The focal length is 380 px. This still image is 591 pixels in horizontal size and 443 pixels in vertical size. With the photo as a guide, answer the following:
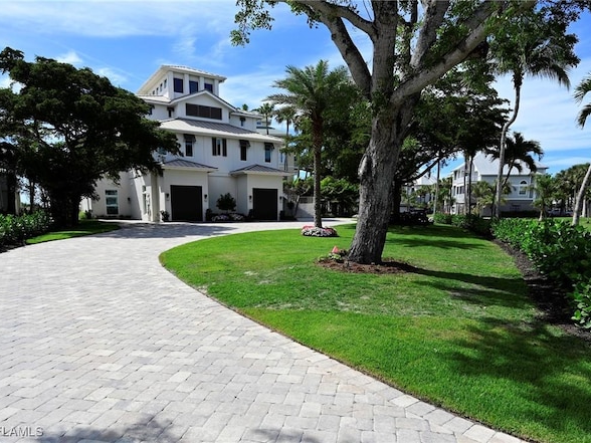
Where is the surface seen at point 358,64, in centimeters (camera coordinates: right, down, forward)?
(143, -357, 861)

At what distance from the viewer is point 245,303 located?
6678 millimetres

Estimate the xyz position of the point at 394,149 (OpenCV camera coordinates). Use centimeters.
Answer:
(221, -162, 846)

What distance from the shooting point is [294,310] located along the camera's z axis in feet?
20.3

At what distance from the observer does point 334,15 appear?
786cm

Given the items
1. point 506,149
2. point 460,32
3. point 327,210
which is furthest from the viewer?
point 327,210

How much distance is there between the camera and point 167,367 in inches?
167

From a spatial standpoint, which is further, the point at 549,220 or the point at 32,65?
the point at 32,65

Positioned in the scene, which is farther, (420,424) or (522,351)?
(522,351)

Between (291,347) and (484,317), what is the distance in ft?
10.2

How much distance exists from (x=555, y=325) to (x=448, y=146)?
19671mm

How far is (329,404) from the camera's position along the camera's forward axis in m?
3.49

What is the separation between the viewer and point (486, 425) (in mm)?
3182

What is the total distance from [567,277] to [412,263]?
3.92 m

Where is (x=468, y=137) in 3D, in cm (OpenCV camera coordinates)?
(989, -482, 2164)

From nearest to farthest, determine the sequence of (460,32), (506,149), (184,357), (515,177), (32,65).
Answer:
(184,357) → (460,32) → (32,65) → (506,149) → (515,177)

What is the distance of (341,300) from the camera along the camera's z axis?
6634 millimetres

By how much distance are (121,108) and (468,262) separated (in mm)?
19136

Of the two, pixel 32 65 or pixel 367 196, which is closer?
pixel 367 196

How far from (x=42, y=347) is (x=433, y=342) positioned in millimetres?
5005

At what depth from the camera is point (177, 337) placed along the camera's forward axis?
5.20 m

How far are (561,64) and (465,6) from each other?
13.0 m

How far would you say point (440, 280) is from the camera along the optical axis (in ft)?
27.2
